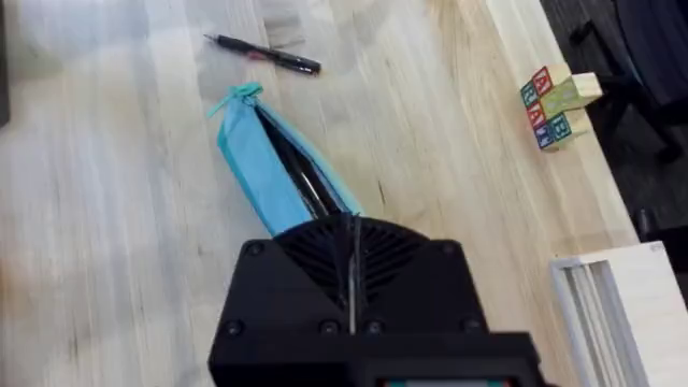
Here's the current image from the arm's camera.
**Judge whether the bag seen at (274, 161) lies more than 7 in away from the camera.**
yes

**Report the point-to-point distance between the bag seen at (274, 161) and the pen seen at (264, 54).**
~7.3 in

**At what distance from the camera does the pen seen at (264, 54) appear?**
~19.1 in

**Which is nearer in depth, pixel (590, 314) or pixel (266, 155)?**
pixel (266, 155)

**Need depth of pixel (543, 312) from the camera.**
~18.2 in

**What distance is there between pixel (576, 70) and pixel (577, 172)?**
~58.4 in

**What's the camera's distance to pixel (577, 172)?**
~20.6 in

